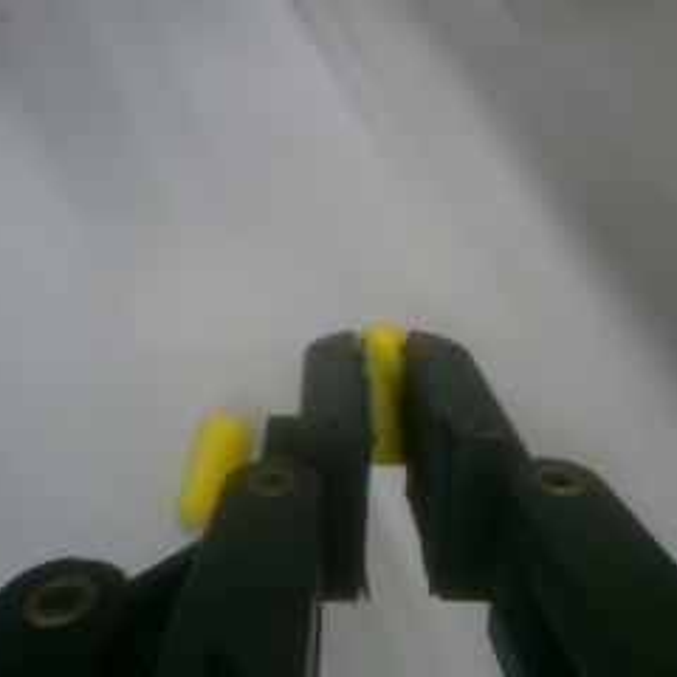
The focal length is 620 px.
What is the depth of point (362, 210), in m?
0.17
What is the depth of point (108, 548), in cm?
14.0
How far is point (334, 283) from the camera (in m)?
0.16
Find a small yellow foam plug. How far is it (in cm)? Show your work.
Pixel: (224, 438)
Endpoints: (194, 525), (230, 418)
Size in pixels = sqrt((230 - 194)**2 + (525 - 418)**2) = 113 px
Real size ~ 2.4 cm
Depth = focal length * real size / size in pixels = 620 * 2.4 / 113 = 13.2 cm
